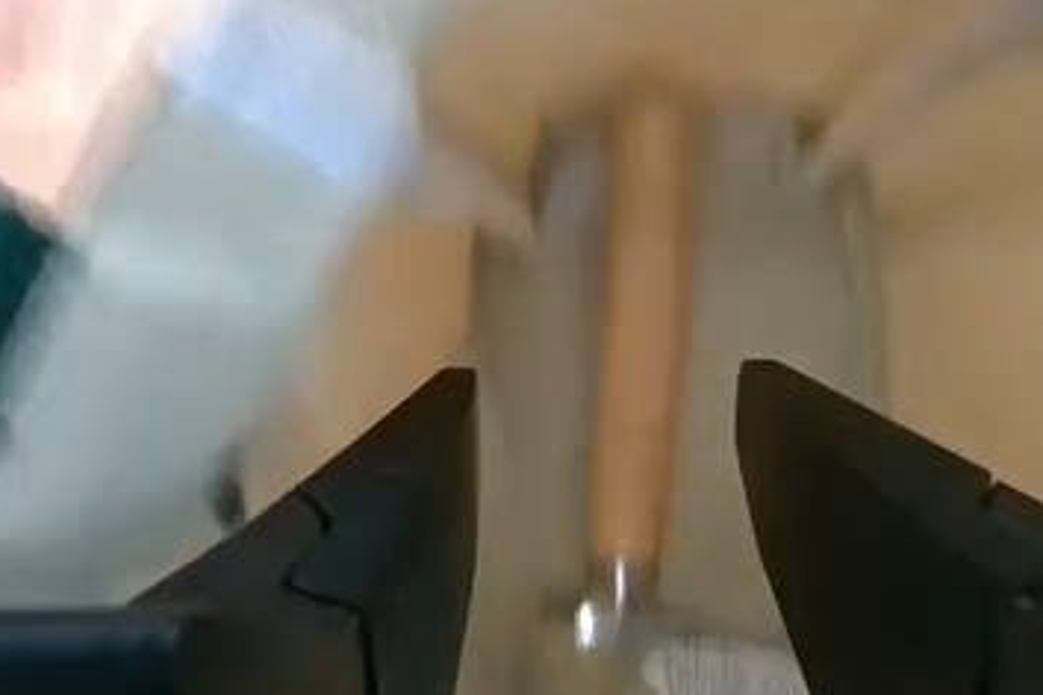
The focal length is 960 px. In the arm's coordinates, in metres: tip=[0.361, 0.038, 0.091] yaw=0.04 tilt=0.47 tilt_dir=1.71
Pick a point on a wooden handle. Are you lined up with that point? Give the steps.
Wooden handle: at (637, 328)
Where the gripper would land: (584, 374)
Error right in the image ≈ 0.011 m
Error up in the image ≈ 0.010 m
Image right, in the arm's axes = (cos(yaw), sin(yaw)) = (cos(0.04), sin(0.04)) = (0.999, 0.040)
Image up, in the arm's axes = (-sin(yaw), cos(yaw)) = (-0.040, 0.999)
Move = error right × image right + error up × image up = 0.011 × (0.999, 0.040) + 0.010 × (-0.040, 0.999) = (0.011, 0.010) m
New position = tip + move = (0.361, 0.038) + (0.011, 0.010) = (0.372, 0.048) m
Length of the move = √(0.011² + 0.010²) = 0.015 m
Lined up (within 0.02 m)? 0.015 < 0.02, so yes
